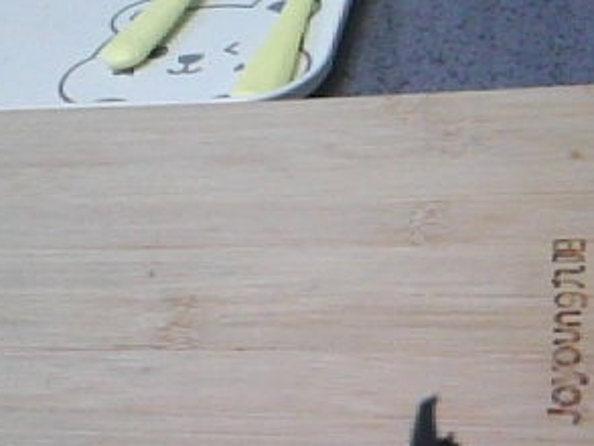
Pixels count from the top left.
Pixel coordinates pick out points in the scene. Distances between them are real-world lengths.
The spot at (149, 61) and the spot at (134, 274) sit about 15.9 cm from each other.
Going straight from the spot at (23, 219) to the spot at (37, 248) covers 1.9 cm.
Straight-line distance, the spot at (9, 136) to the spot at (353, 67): 14.3 cm.
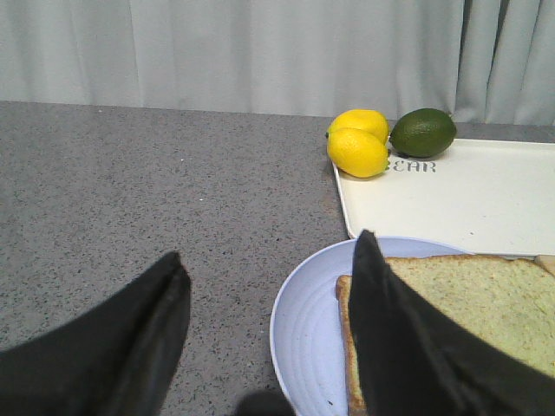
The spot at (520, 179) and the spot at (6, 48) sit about 78.0 cm from each other.
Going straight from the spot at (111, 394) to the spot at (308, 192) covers 44.6 cm.
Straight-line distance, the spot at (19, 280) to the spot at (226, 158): 28.9 cm.
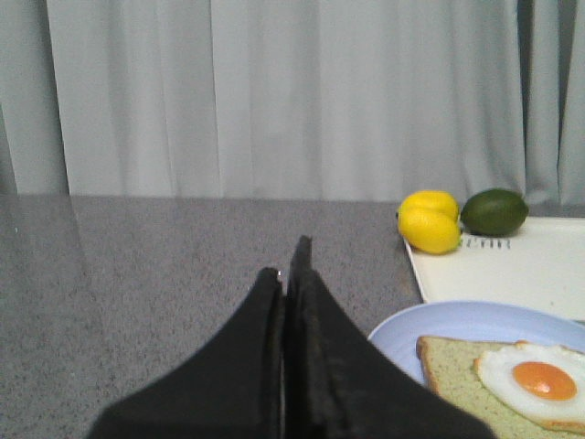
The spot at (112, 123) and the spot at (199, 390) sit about 80.7 cm from each other.
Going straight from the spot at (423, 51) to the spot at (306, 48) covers 18.3 cm.
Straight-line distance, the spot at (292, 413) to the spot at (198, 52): 72.3 cm.
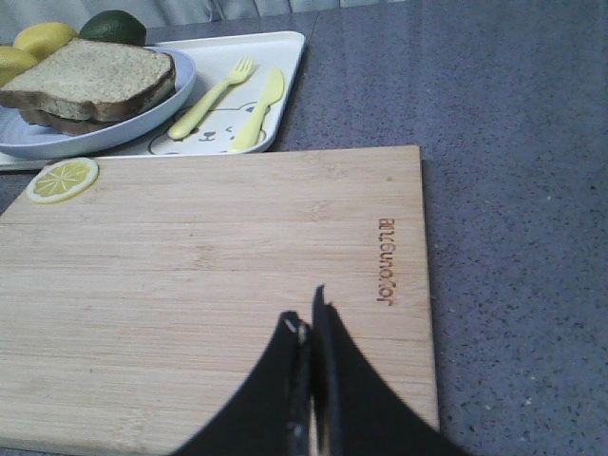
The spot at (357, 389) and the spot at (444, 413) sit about 17.4 cm from each other.
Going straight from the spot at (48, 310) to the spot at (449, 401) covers 24.0 cm.
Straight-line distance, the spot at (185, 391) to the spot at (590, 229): 26.1 cm.
